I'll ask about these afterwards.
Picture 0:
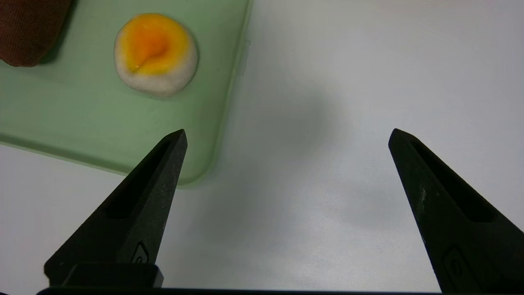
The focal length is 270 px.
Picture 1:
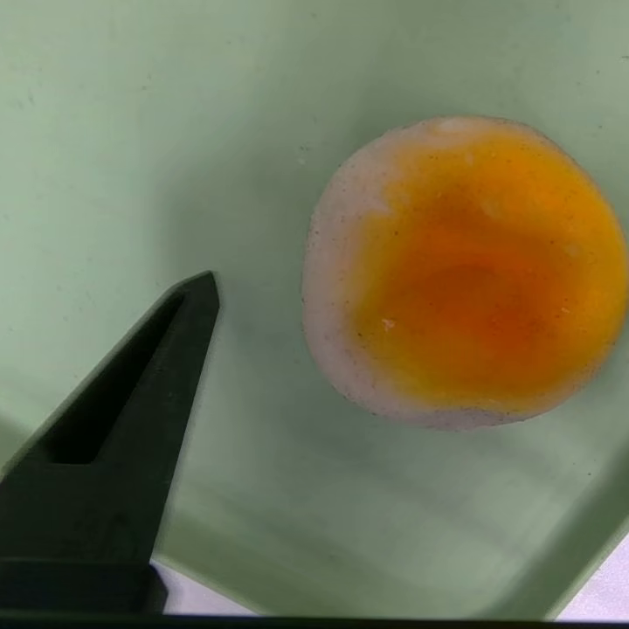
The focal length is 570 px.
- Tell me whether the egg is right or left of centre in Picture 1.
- right
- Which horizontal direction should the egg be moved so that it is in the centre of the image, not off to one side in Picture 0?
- right
